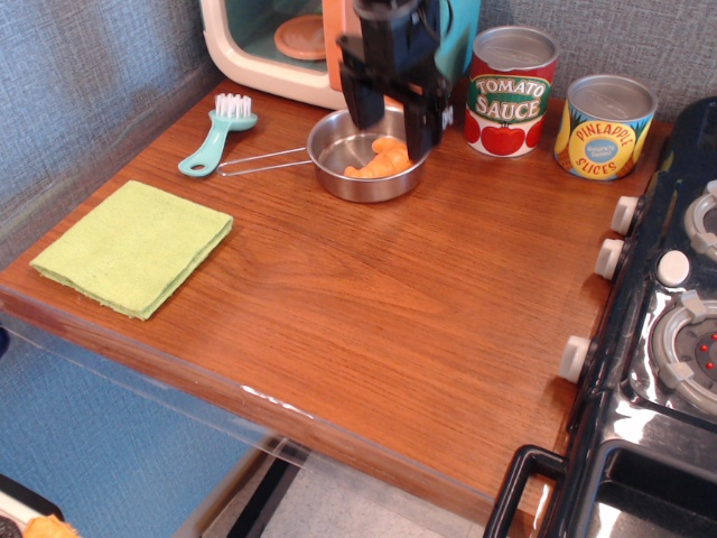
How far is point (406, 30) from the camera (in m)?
0.43
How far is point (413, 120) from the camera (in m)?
0.45
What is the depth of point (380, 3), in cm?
41.2
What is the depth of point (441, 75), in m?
0.44
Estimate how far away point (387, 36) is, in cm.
42.3
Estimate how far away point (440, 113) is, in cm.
44.3
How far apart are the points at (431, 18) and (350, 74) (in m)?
0.07
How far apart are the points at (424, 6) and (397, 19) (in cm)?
2.9
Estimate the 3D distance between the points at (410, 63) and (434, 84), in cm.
2.7
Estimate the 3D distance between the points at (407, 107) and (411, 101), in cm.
0.8
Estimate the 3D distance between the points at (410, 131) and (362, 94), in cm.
5.5
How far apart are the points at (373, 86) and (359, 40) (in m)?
0.03
